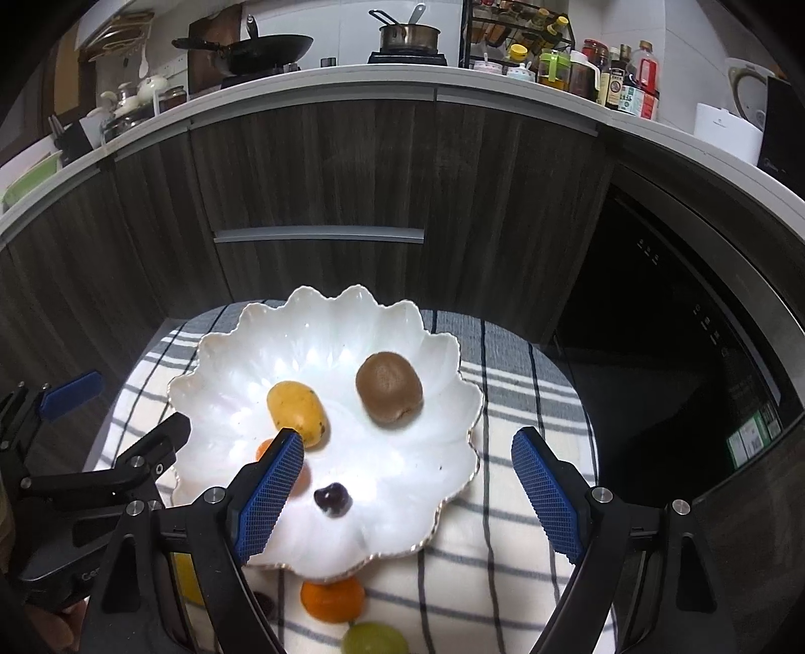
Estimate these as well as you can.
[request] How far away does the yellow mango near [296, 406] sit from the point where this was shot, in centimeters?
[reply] Around 25.9 centimeters.
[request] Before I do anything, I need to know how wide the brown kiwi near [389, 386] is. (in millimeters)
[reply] Around 54 millimeters.
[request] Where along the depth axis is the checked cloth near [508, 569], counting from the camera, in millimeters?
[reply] Around 199 millimeters.
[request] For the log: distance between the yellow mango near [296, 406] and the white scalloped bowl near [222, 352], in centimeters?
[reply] Around 11.2 centimeters.
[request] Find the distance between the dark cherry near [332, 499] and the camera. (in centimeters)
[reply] Around 21.6 centimeters.
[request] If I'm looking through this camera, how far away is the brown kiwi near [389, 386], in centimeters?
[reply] Around 26.8 centimeters.
